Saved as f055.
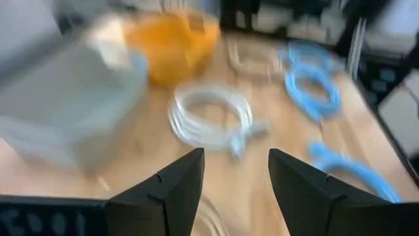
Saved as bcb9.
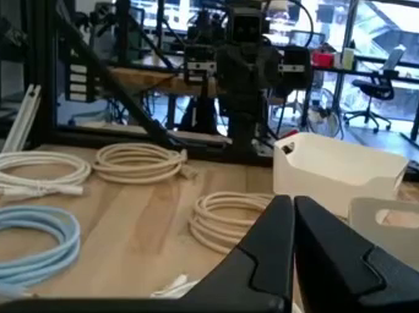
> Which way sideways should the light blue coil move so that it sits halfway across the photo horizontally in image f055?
left
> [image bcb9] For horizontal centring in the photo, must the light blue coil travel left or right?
right
